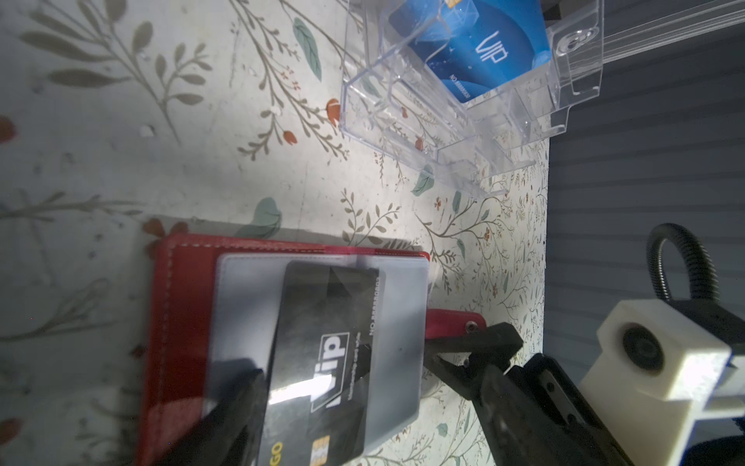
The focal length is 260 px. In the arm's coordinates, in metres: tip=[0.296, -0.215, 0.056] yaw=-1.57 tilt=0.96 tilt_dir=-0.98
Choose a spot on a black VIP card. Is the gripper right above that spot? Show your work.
Black VIP card: at (316, 408)
Spot straight below the gripper: (334, 362)
Offset right in the picture ≈ -0.008 m
Offset up in the picture ≈ -0.015 m
Picture right, in the arm's axes = (cos(yaw), sin(yaw)) = (cos(-1.57), sin(-1.57)) = (0.001, -1.000)
Picture up, in the arm's axes = (-sin(yaw), cos(yaw)) = (1.000, 0.001)
Move = offset right × picture right + offset up × picture up = -0.008 × (0.001, -1.000) + (-0.015) × (1.000, 0.001) = (-0.015, 0.008) m
Target = tip + move = (0.296, -0.215) + (-0.015, 0.008) = (0.281, -0.207) m
Distance to move = √((-0.015)² + 0.008²) = 0.017 m
Lined up (within 0.02 m)? 0.017 < 0.02, so yes
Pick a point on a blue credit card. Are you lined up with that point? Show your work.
Blue credit card: at (487, 41)
Spot straight below the gripper: (334, 362)
Offset right in the picture ≈ 0.067 m
Offset up in the picture ≈ 0.142 m
Picture right, in the arm's axes = (cos(yaw), sin(yaw)) = (cos(-1.57), sin(-1.57)) = (0.001, -1.000)
Picture up, in the arm's axes = (-sin(yaw), cos(yaw)) = (1.000, 0.001)
Move = offset right × picture right + offset up × picture up = 0.067 × (0.001, -1.000) + 0.142 × (1.000, 0.001) = (0.142, -0.067) m
Target = tip + move = (0.296, -0.215) + (0.142, -0.067) = (0.438, -0.282) m
Distance to move = √(0.142² + (-0.067)²) = 0.157 m
Lined up (within 0.02 m)? 0.157 ≥ 0.02, so no
